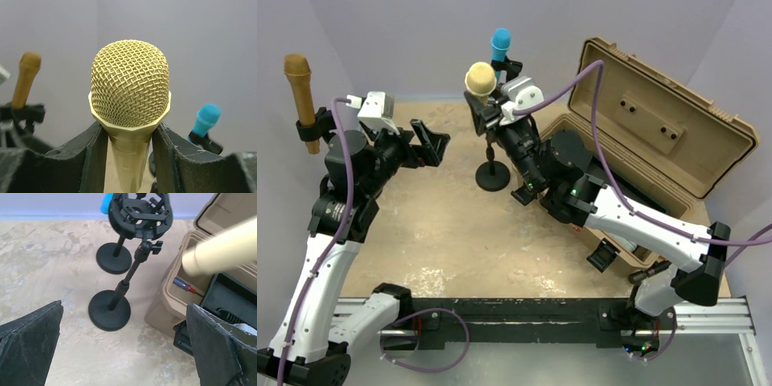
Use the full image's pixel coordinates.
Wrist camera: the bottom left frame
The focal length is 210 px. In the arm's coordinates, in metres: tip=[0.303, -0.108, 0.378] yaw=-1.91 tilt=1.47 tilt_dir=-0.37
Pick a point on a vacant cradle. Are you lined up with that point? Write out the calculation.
Vacant cradle: at (140, 213)
Spot straight below the gripper: (79, 380)
Offset right in the picture ≈ 0.033 m
Offset up in the picture ≈ 0.181 m
Picture right, in the arm's axes = (cos(yaw), sin(yaw)) = (cos(-1.91), sin(-1.91)) = (-0.333, -0.943)
Picture up, in the arm's axes = (-sin(yaw), cos(yaw)) = (0.943, -0.333)
Move = offset right · picture right + offset up · picture up = 0.033 · (-0.333, -0.943) + 0.181 · (0.943, -0.333) = (0.160, -0.091) m
Target = tip + move = (0.303, -0.108) + (0.160, -0.091) = (0.463, -0.199) m
Distance to move = √(0.160² + (-0.091)²) = 0.184 m
Lined up (within 0.02 m)? 0.184 ≥ 0.02, so no
